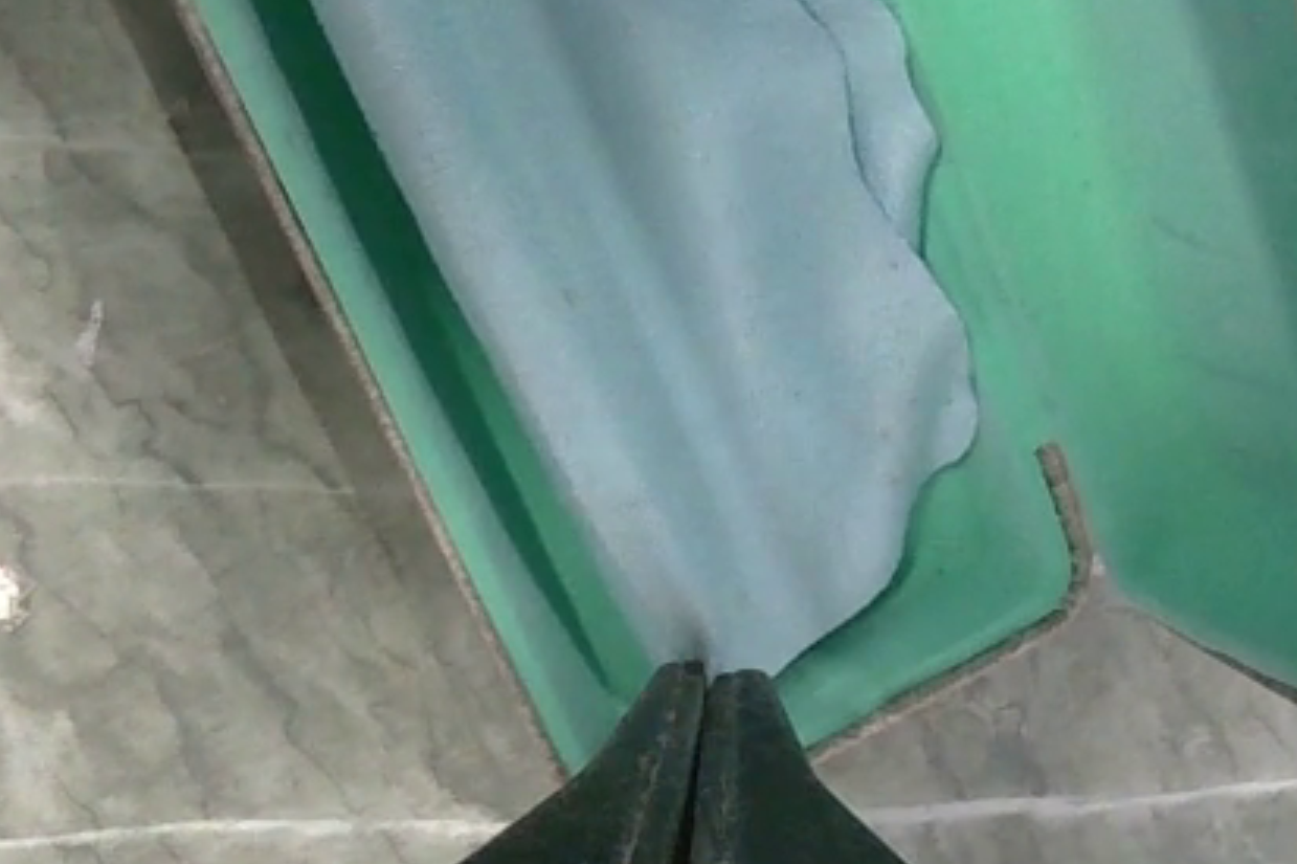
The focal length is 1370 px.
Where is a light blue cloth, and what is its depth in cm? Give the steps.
Location: (617, 45)
Edge pixels: (438, 259), (896, 30)
Size in the image = sqrt((896 - 438)^2 + (259 - 30)^2) = 512 px
True size: about 5.5 cm
Distance from the camera = focal length * true size / size in the image = 1370 * 5.5 / 512 = 14.7 cm
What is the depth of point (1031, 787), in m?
0.18
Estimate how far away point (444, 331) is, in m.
0.14
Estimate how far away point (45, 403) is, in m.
0.14
